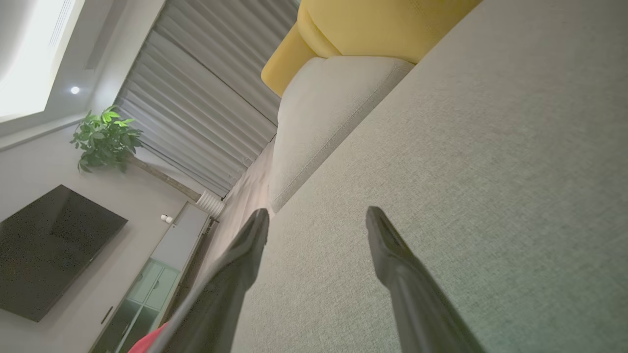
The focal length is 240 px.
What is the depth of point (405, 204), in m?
0.220
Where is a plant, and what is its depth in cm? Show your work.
Position in the image: (105, 139)
Opposite edges: (86, 171), (122, 118)
Apparent span = sqrt((122 - 86)^2 + (171 - 118)^2) = 64 px
True span ≈ 76.0 cm
Depth = focal length * true span / apparent span = 240 * 76.0 / 64 = 285.0 cm
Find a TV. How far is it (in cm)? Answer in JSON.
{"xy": [49, 250], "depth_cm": 193.8}
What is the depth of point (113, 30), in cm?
277.9
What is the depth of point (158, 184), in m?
3.427
